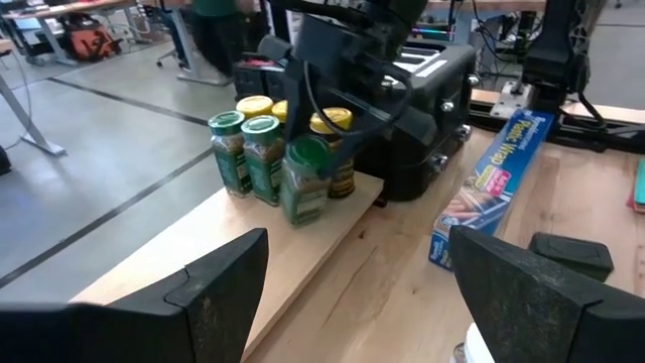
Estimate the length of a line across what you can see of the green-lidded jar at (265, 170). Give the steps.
Actual size ≈ 11.2 cm
Opposite edges: (261, 116), (269, 204)
Apparent size = √((269 - 261)² + (204 - 116)²) = 88 px
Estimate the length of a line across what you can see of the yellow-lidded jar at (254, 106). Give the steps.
Actual size ≈ 4.6 cm
Opposite edges: (237, 109), (272, 103)
Apparent size = √((272 - 237)² + (109 - 103)²) = 36 px
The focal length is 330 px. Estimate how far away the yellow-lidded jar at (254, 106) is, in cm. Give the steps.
Depth = focal length × actual size / apparent size = 330 × 4.6 / 36 = 42.2 cm
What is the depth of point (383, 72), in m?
0.273
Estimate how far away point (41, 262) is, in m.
1.626
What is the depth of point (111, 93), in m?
3.644
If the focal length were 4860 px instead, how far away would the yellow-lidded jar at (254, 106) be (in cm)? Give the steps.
Depth = focal length × actual size / apparent size = 4860 × 4.6 / 36 = 621.0 cm
